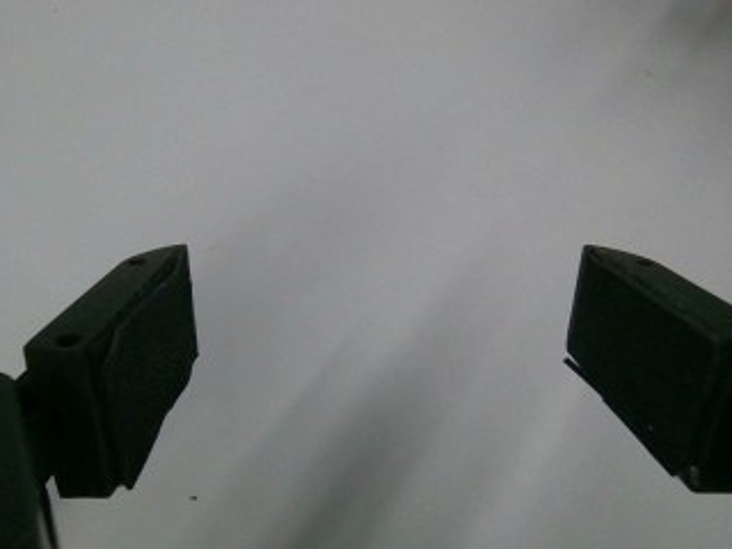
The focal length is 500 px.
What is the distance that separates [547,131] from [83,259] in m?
0.17

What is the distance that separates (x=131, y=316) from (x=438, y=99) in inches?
6.30

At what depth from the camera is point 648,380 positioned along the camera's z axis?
82mm

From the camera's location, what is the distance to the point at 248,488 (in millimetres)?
125

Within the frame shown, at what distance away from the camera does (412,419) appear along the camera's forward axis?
139 mm

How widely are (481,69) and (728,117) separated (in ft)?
0.36

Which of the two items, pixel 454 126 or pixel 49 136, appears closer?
pixel 49 136

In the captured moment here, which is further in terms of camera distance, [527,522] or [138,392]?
[527,522]

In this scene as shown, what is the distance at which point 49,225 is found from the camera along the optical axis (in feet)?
0.49

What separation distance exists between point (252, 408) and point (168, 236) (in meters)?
0.06

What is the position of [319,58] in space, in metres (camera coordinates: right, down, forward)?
(-0.019, -0.088, 0.201)

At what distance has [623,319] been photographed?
8.7 centimetres

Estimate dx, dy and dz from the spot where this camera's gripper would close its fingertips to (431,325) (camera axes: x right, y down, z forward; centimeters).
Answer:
(1.3, 0.9, 4.1)

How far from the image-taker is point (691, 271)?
0.581 feet

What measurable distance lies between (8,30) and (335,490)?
20.8 centimetres

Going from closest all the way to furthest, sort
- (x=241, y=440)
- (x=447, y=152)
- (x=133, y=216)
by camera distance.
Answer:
(x=241, y=440), (x=133, y=216), (x=447, y=152)

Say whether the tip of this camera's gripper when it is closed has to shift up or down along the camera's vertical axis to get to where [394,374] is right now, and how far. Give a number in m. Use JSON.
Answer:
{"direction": "down", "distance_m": 0.022}

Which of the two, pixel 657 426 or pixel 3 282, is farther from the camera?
pixel 3 282

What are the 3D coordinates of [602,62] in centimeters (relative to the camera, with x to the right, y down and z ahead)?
(10.6, -9.5, 22.5)

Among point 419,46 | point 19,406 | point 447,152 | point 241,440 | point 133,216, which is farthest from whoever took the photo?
point 419,46

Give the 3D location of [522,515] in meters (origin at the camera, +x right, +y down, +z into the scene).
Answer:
(0.041, 0.064, 0.131)

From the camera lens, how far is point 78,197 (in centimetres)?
15.7

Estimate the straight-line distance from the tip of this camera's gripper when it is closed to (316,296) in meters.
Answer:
0.04

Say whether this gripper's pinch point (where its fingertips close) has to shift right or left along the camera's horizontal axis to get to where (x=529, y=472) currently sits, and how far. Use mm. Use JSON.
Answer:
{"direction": "right", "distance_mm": 38}

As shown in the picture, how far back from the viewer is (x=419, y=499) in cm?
13.0

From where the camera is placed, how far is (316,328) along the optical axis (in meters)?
0.15

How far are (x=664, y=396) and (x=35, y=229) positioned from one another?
169 millimetres
